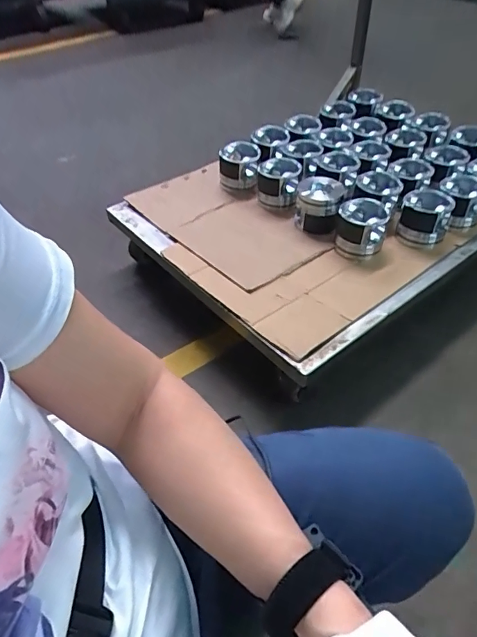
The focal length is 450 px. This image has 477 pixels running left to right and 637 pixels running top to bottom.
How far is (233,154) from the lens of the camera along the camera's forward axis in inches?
45.82

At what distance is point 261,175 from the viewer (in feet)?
3.624

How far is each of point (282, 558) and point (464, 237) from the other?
1.067 m

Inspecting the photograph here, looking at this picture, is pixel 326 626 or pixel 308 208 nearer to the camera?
pixel 326 626

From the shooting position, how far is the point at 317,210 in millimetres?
1041

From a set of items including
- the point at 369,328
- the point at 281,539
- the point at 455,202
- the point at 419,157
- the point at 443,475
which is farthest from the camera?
the point at 419,157

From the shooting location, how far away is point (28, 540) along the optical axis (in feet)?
0.683

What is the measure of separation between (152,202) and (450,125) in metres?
0.879

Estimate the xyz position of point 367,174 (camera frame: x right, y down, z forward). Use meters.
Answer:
(0.317, -0.355, 1.105)

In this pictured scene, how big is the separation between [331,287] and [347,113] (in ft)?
2.063

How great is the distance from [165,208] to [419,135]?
2.466 feet

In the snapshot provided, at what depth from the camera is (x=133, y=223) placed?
1.095m

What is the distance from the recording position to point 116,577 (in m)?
0.296

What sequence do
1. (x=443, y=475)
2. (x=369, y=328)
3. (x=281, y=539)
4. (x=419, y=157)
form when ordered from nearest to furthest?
(x=281, y=539)
(x=443, y=475)
(x=369, y=328)
(x=419, y=157)

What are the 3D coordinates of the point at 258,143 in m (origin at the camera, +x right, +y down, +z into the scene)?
(0.051, -0.454, 1.161)

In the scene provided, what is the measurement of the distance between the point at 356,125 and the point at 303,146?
0.211 metres

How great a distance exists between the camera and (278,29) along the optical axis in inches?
74.72

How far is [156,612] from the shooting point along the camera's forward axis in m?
0.311

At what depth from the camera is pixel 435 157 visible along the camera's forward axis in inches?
48.66

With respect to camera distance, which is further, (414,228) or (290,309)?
(414,228)

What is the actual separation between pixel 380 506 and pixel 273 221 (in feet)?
2.709

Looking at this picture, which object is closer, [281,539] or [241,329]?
[281,539]

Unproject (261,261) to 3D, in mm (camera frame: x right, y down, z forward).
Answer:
(53, -132, 1047)
